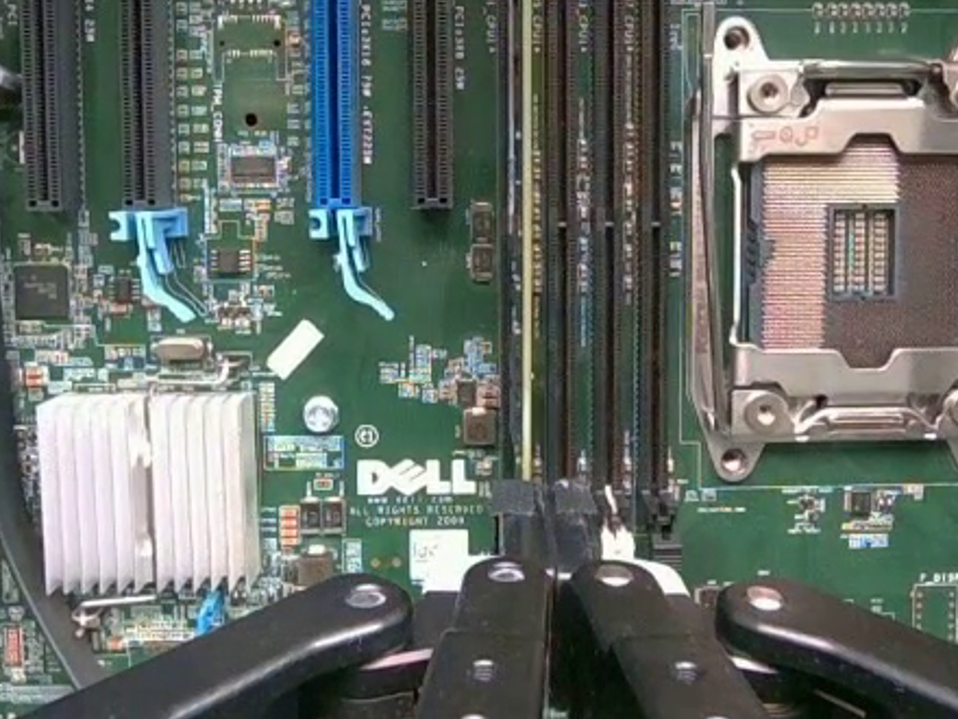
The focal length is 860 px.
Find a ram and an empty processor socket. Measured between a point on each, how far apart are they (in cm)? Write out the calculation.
Ram: pixel (530, 147), depth ≈ 18.7 cm
Empty processor socket: pixel (869, 256), depth ≈ 19.2 cm
Gap across the image ≈ 8.0 cm
Depth gap = 19.2 − 18.7 = 0.5 cm
Distance = √(gap across the image² + depth gap²) = √(8.0² + 0.5²) = 8.0 cm
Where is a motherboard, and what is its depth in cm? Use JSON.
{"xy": [358, 364], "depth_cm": 19.3}
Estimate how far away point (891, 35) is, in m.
0.192
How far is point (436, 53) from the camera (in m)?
0.186
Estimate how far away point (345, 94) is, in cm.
18.3
